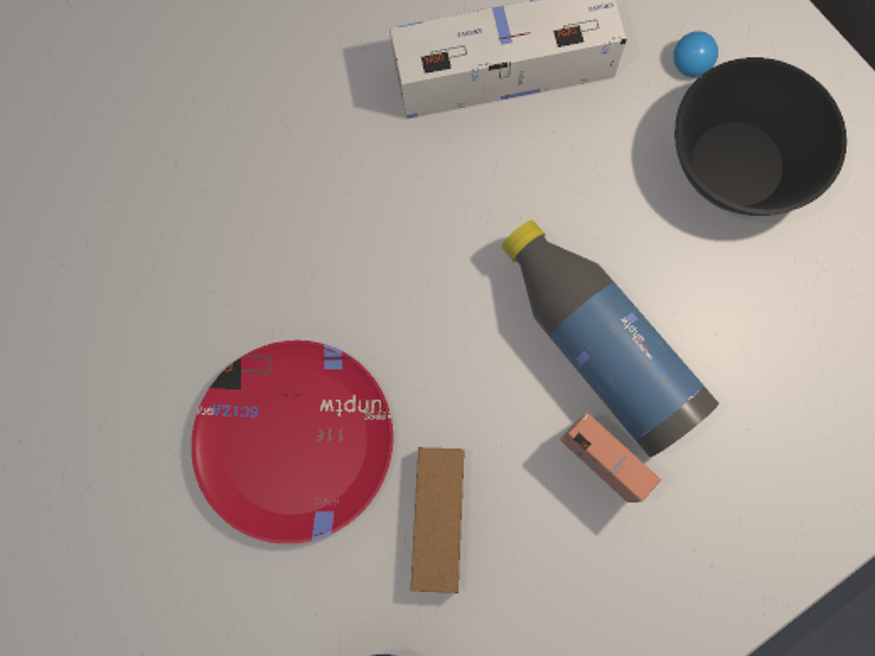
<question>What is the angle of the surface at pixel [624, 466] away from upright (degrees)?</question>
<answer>~90°</answer>
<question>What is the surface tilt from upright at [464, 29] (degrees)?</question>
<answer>~90°</answer>
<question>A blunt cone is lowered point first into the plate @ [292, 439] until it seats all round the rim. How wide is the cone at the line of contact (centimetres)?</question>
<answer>~14 centimetres</answer>
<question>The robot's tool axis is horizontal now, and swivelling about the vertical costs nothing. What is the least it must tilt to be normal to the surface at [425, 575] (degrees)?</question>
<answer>~90°</answer>
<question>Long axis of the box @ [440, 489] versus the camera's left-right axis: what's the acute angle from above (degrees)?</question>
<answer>~87°</answer>
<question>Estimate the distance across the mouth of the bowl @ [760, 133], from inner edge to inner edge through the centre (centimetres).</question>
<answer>~11 centimetres</answer>
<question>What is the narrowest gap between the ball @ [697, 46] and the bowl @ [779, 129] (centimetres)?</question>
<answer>~2 centimetres</answer>
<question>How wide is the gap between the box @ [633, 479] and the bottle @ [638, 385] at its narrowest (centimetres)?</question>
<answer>~1 centimetre</answer>
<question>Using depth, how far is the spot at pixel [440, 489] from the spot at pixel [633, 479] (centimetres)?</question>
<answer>~13 centimetres</answer>
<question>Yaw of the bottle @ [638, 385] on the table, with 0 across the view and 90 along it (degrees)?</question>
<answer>~52°</answer>
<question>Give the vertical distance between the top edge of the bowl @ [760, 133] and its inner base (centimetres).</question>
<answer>~5 centimetres</answer>
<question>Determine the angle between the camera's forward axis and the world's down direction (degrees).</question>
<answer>~13°</answer>
